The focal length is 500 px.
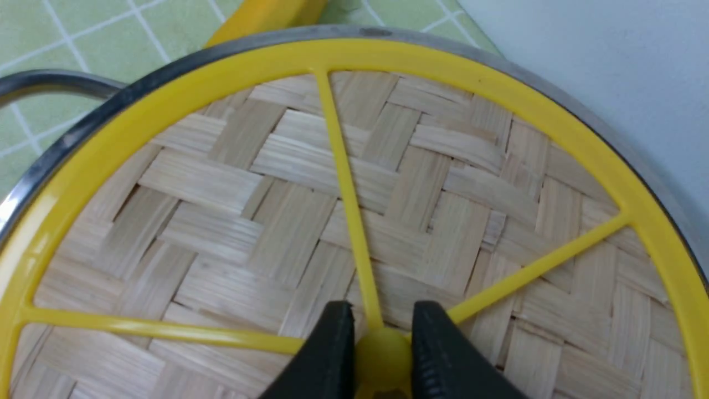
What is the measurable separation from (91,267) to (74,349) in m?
0.022

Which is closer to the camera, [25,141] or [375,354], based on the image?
[375,354]

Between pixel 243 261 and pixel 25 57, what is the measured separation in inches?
10.13

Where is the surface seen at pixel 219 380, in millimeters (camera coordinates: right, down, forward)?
(-35, 41, 120)

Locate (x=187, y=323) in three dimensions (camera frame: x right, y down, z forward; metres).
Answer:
(-0.044, 0.029, 0.126)

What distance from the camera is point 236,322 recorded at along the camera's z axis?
0.125 m

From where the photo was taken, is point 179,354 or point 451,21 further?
point 451,21

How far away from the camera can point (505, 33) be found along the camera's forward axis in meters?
0.278

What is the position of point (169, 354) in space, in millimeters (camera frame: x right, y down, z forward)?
(-48, 35, 123)

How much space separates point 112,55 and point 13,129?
0.222 ft

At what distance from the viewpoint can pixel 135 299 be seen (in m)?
0.132

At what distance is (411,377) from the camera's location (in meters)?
0.110

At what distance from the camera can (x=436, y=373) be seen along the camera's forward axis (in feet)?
0.286

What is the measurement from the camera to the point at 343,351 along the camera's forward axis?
0.092 meters

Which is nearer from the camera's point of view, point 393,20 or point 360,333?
point 360,333

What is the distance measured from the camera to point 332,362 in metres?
0.087

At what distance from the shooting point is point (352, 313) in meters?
0.108

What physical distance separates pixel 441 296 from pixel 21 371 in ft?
0.353

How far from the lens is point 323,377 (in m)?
0.082
